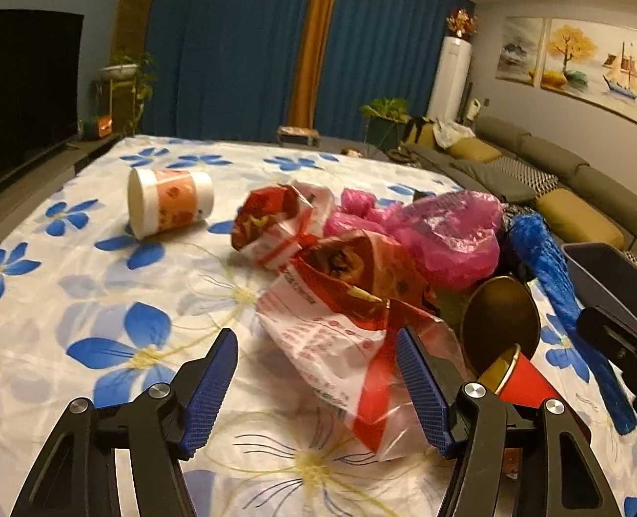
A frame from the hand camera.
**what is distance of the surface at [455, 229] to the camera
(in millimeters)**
About 187 millimeters

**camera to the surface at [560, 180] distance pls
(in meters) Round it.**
About 1.54 meters

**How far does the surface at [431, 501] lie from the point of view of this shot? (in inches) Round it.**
About 4 inches

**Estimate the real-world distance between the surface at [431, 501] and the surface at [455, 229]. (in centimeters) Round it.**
About 17 centimeters

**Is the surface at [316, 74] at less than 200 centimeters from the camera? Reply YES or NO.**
NO

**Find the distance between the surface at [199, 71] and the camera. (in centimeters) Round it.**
About 245 centimeters

